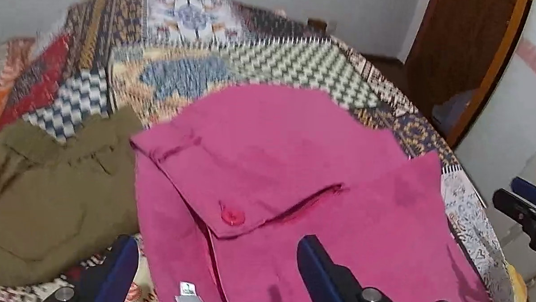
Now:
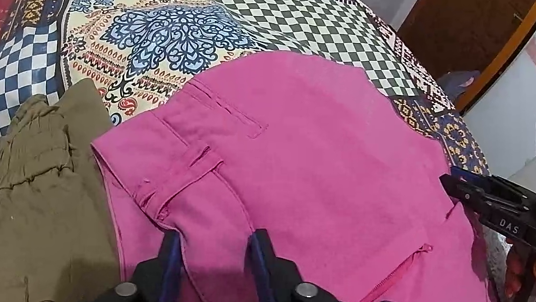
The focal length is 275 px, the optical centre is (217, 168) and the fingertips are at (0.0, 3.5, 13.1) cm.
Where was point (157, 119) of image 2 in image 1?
[169, 124]
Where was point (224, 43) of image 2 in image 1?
[213, 80]
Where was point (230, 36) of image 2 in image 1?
[216, 76]
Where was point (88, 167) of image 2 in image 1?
[129, 148]
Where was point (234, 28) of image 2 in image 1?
[219, 71]
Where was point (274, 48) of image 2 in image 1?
[246, 81]
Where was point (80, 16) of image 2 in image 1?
[120, 66]
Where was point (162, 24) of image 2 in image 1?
[174, 70]
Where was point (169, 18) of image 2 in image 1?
[179, 66]
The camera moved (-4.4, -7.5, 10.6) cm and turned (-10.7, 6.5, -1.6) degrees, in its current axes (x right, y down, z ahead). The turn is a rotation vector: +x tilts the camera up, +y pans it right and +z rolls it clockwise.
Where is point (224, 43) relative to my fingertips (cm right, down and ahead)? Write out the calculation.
In image 1: (213, 80)
Lens distortion: small
With the camera's turn undone = (213, 80) rotated by (10.7, -6.5, 1.6) degrees = (183, 17)
Disparity in x = 183 − 224 = -41 px
Pixels from centre = 183 − 217 = -34 px
Depth = (focal length × move right − pixels from centre × move ahead) ÷ disparity = (275 × (-4.4) − (-34) × 10.6) ÷ (-41) = (-1210 − (-360.4)) ÷ (-41) = -849.6 ÷ (-41) = 20.7 cm
Right of the camera ≈ 0.6 cm
Down from the camera ≈ -10.2 cm
Offset = (right, down, depth) − fingertips = (0.6, -10.2, 20.7) − (0.0, 3.5, 13.1) = (0.6, -13.7, 7.6) cm
Between the fingers? no
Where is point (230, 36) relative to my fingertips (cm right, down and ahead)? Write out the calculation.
In image 1: (216, 76)
Lens distortion: noticeable, but triangulation still works here
With the camera's turn undone = (216, 76) rotated by (10.7, -6.5, 1.6) degrees = (187, 13)
Disparity in x = 187 − 230 = -43 px
Pixels from centre = 187 − 217 = -30 px
Depth = (focal length × move right − pixels from centre × move ahead) ÷ disparity = (275 × (-4.4) − (-30) × 10.6) ÷ (-43) = (-1210 − (-318)) ÷ (-43) = -892 ÷ (-43) = 20.7 cm
Right of the camera ≈ 1.1 cm
Down from the camera ≈ -10.8 cm
Offset = (right, down, depth) − fingertips = (1.1, -10.8, 20.7) − (0.0, 3.5, 13.1) = (1.1, -14.3, 7.6) cm
Between the fingers? no
